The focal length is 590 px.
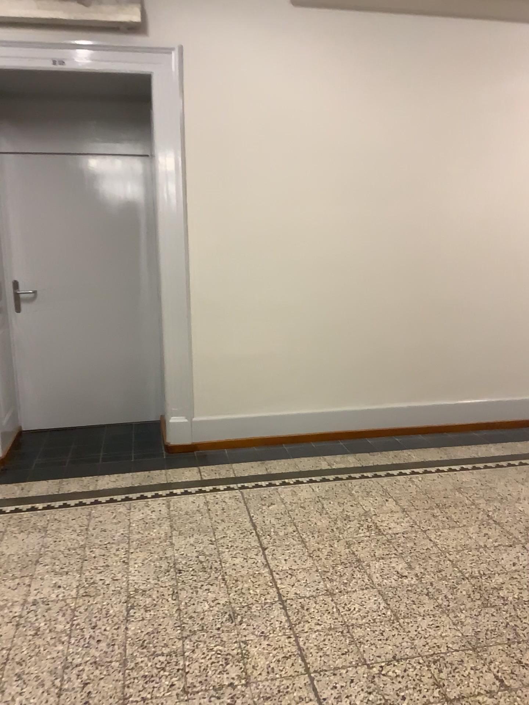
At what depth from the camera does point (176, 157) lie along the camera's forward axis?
3.58 meters

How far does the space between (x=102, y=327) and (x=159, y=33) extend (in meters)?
2.02

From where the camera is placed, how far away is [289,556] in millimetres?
2639

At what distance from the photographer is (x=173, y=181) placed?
362cm

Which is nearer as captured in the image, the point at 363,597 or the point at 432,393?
the point at 363,597

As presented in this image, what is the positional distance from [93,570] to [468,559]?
5.44ft

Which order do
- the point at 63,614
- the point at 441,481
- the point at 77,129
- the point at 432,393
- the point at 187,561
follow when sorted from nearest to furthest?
the point at 63,614 < the point at 187,561 < the point at 441,481 < the point at 77,129 < the point at 432,393

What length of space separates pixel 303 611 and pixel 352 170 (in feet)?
8.91

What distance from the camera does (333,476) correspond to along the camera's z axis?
3.49 metres

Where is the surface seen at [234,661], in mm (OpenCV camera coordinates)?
(-100, 1082, 2004)

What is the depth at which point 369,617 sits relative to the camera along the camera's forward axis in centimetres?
223

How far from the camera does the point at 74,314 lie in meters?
4.28

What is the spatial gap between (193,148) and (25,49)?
3.47 feet

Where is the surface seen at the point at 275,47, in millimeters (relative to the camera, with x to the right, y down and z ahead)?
(74, -1819, 3576)

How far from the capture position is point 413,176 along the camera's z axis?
3.93 m

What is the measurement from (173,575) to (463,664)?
1180 mm

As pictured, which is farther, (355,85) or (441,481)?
(355,85)

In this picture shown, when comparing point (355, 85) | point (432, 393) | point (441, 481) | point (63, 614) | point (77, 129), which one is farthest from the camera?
point (432, 393)

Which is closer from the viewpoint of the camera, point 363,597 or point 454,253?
point 363,597

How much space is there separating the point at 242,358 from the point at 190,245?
2.69 feet

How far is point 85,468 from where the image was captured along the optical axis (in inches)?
142

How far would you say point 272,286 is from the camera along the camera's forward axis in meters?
3.88

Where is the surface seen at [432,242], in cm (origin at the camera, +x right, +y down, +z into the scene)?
(117, -71, 405)
